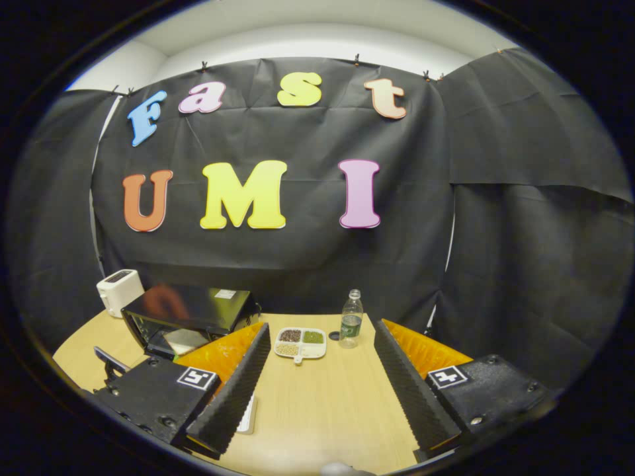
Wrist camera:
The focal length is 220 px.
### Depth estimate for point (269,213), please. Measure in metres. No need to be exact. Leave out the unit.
0.75

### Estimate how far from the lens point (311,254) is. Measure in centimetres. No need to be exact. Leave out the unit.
78

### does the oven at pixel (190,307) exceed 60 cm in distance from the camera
no

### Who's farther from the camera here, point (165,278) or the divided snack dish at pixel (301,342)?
point (165,278)

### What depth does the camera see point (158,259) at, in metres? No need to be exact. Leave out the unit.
0.70

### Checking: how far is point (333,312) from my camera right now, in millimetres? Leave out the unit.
813

